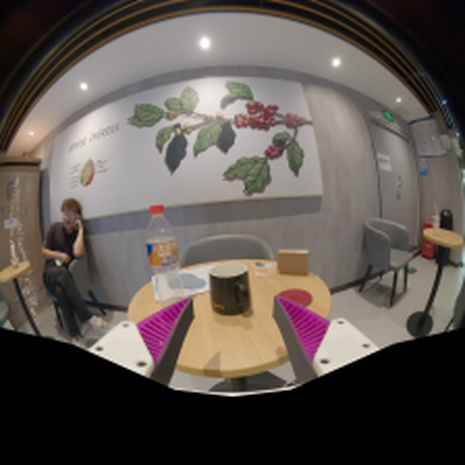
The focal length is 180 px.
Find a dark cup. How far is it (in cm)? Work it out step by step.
Location: (229, 291)
Opposite edges: (210, 288), (248, 288)
Apparent span = 248 - 210 = 38 px
Physical span ≈ 7.8 cm
Distance from the camera = focal length × physical span / apparent span = 180 × 7.8 / 38 = 36.9 cm
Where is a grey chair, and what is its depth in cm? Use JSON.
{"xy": [225, 250], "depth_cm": 136.4}
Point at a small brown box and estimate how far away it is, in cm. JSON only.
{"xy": [293, 262], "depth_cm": 54.1}
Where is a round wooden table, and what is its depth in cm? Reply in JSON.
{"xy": [229, 345], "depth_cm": 26.9}
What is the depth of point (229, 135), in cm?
133.7
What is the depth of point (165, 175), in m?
1.35
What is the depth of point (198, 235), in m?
1.50
